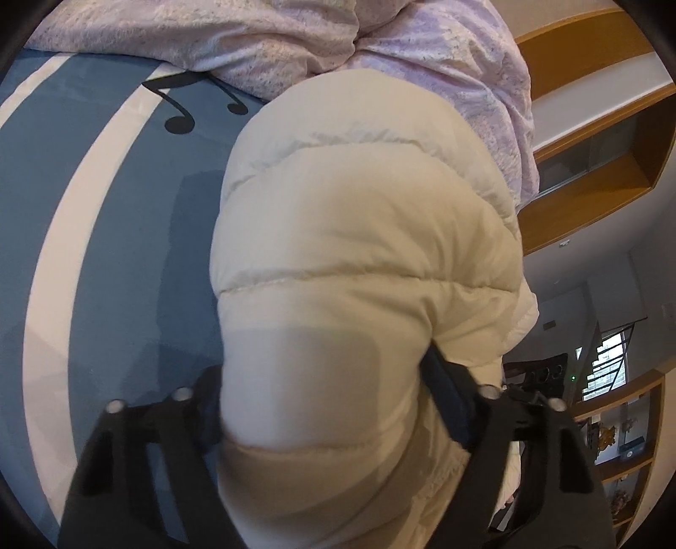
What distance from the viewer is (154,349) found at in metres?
0.096

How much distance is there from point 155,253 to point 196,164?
0.238 feet

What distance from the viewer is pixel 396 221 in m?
0.078

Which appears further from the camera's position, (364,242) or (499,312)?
(499,312)

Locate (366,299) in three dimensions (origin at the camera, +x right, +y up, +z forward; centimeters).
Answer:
(0.9, -0.7, 7.6)

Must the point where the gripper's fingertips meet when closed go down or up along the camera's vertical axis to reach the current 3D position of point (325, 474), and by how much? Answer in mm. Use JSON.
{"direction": "down", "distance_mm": 31}

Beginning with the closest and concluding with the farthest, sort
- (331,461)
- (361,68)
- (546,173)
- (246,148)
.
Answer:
(331,461), (246,148), (361,68), (546,173)

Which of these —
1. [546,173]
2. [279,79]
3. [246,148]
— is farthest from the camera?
[546,173]

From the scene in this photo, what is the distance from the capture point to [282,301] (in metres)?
0.076

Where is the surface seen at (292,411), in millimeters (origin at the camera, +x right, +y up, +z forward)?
(-13, -40, 69)

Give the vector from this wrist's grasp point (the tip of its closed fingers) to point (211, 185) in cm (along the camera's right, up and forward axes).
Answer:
(-8.3, 9.5, 2.1)

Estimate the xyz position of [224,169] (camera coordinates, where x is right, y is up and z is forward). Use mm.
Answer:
(-81, 76, 164)

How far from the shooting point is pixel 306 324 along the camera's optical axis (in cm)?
7.4

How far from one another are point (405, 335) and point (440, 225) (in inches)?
1.53

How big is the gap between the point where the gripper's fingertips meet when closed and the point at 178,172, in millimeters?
144

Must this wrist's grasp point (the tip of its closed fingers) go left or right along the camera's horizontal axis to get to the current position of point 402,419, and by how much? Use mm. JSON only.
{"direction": "right", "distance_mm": 24}

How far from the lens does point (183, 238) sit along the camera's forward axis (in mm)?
127

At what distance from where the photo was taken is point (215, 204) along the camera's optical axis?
15.0cm

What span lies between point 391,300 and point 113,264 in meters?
0.128

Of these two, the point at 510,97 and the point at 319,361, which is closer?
the point at 319,361

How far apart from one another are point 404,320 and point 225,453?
79 mm

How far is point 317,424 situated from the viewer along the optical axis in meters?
0.070

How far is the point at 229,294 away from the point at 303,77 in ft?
0.818

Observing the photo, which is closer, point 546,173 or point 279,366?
point 279,366

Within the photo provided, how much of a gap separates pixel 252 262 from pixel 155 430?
65 mm

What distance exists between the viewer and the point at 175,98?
14.5cm

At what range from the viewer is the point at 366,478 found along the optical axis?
0.237ft
